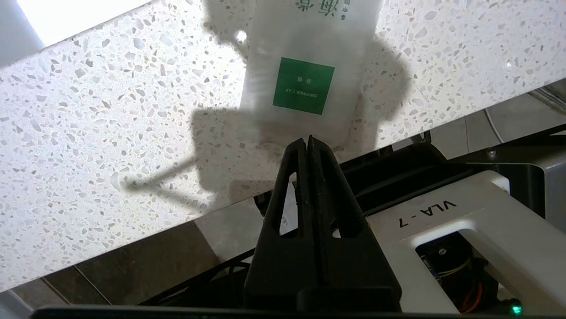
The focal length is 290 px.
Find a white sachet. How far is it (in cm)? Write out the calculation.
Position in the image: (305, 84)
Edges: (248, 60), (362, 77)
Size in pixels = √((362 - 248)² + (77 - 60)²) = 115 px
True size ≈ 6.3 cm
Depth = focal length × true size / size in pixels = 290 × 6.3 / 115 = 15.9 cm
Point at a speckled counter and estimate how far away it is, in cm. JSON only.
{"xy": [111, 133], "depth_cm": 17.3}
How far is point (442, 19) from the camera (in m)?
0.164
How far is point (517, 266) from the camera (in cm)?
22.4
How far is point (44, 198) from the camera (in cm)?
18.7
